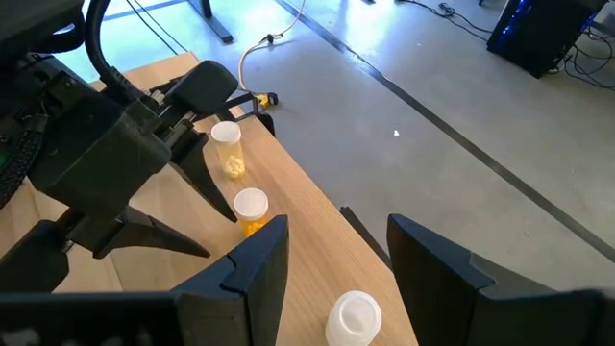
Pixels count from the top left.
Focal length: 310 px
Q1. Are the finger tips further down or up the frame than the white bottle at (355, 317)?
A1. up

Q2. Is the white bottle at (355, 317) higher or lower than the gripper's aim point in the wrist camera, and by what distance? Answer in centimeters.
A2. 9.9 cm down

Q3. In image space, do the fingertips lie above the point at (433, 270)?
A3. yes

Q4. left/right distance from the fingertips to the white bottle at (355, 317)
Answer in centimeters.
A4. 1.6 cm right

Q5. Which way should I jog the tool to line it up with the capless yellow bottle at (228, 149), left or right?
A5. left

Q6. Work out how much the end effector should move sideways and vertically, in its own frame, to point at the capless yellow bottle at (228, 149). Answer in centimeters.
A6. 9.2 cm left; 2.7 cm down

